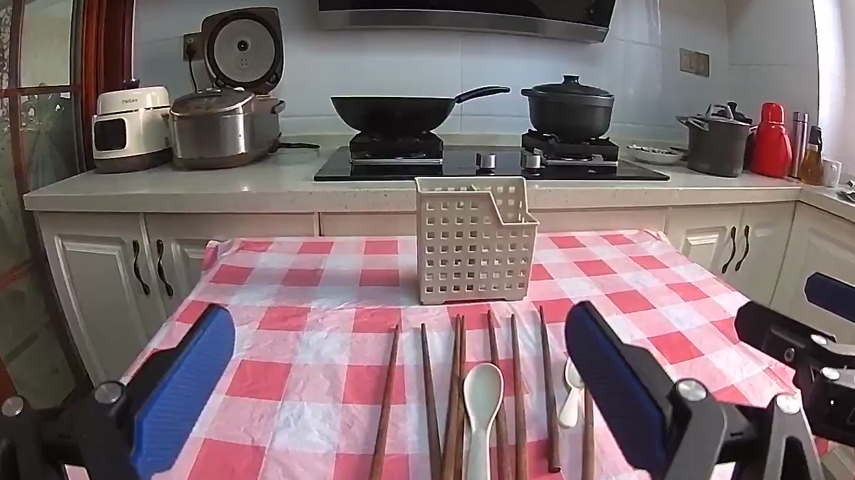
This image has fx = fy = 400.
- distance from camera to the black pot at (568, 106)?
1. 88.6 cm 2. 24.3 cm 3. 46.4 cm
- 1
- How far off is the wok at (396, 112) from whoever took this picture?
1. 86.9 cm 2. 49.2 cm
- 1
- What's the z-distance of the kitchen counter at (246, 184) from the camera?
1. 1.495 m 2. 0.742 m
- 2
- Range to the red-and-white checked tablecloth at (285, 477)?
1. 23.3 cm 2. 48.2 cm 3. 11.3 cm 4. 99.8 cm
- 1
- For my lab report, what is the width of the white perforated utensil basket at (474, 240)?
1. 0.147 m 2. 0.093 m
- 1
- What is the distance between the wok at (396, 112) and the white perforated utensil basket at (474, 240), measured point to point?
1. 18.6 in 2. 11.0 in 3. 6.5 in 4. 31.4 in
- 1
